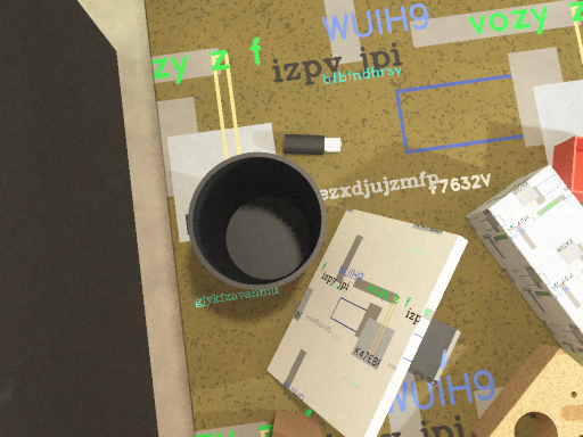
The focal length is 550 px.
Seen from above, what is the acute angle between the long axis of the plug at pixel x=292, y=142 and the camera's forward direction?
86°
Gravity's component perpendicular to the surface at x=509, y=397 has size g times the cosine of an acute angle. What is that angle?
90°
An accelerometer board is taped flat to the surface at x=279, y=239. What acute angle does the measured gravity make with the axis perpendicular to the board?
0°
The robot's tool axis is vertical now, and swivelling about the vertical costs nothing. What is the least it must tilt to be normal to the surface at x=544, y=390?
0°
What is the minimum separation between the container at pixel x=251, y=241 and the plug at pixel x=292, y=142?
1.5 inches
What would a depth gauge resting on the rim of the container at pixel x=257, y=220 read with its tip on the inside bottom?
5.7 inches
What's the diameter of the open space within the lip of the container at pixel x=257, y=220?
3.3 inches
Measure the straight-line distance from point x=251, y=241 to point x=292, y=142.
3.8 inches
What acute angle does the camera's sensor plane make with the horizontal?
7°
